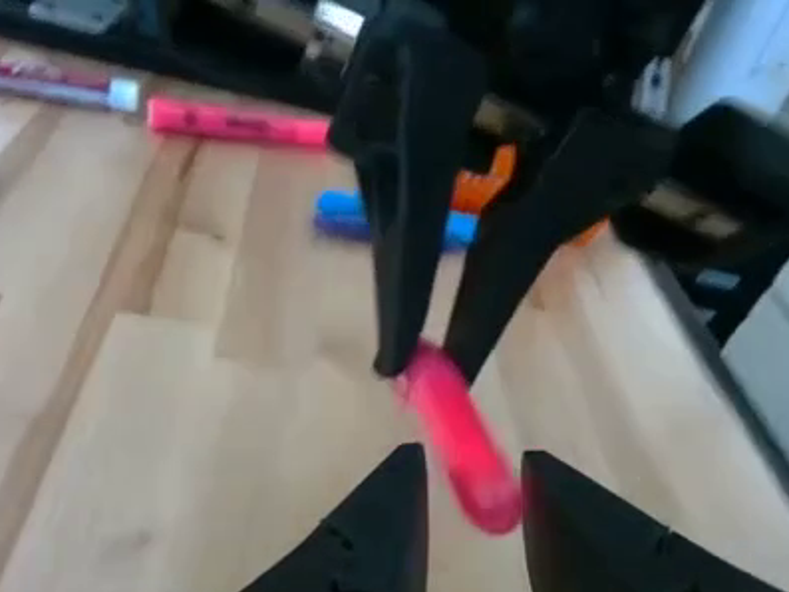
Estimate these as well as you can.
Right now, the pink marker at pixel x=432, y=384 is 4 cm from the gripper tips.
